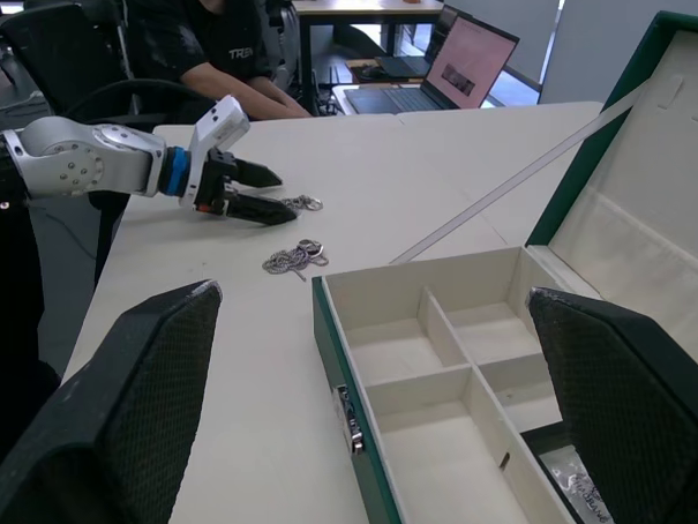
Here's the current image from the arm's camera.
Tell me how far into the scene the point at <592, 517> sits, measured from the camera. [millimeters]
The depth of the point at <592, 517> is 238 millimeters.
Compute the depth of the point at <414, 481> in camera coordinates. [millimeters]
The estimated depth of the point at <414, 481> from the camera is 258 millimeters.
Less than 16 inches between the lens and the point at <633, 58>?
yes
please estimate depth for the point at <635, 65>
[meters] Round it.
The estimated depth of the point at <635, 65> from the camera is 0.29 meters.
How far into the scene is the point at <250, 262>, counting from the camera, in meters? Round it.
Looking through the camera, the point at <250, 262> is about 0.42 meters away.
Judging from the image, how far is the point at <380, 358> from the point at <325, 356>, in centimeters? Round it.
The vector from the point at <380, 358> to the point at <325, 356> has a length of 4 centimeters.
